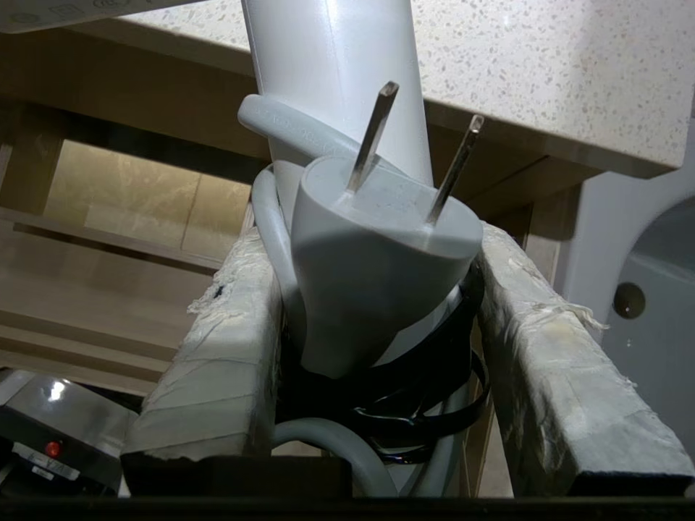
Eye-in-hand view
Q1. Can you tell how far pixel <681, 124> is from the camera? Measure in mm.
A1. roughly 382 millimeters

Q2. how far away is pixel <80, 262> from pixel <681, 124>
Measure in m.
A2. roughly 0.908 meters

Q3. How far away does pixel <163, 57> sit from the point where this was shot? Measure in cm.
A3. roughly 42.5 centimeters

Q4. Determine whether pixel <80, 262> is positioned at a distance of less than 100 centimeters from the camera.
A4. yes

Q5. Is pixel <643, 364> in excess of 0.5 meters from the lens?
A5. yes

